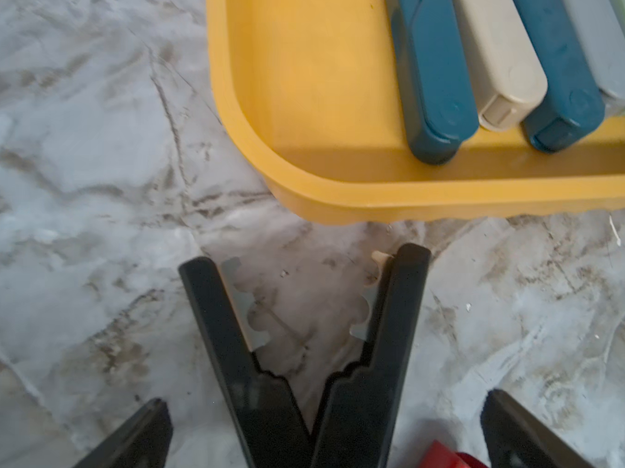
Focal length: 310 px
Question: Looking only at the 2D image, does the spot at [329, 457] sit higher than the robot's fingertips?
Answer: No

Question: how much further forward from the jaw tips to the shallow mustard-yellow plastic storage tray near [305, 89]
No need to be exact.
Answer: 14 cm

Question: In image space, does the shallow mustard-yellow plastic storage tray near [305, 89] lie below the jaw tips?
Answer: No

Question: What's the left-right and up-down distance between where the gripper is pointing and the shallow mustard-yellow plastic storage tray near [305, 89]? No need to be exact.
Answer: Left 1 cm / up 8 cm

